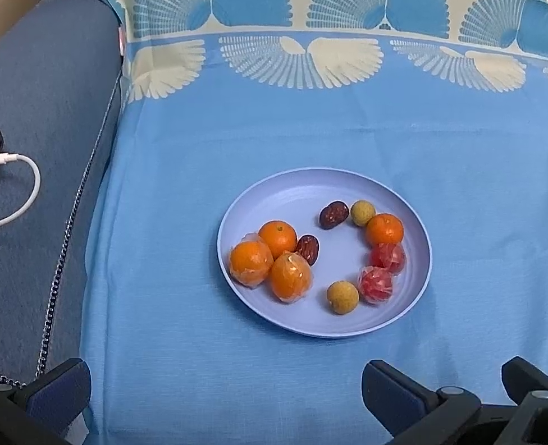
**Question:** Depth reading at the spot at 272,260, in centimeters?
**Answer:** 37.0

**Question:** What is the distance between the lilac plate at 406,302 and the blue sheet at 521,224, measured point to point, in centimeters?
**Answer:** 20.7

**Question:** Quick one: depth of the blue sheet at 521,224, in centimeters?
**Answer:** 43.3

**Question:** Please tell me whether the lilac plate at 406,302 or the spot at 316,194 is farther from the camera.
**Answer:** spot at 316,194

**Question:** How far do you reckon the spot at 272,260 is from the spot at 266,64, in centimeters?
**Answer:** 41.8

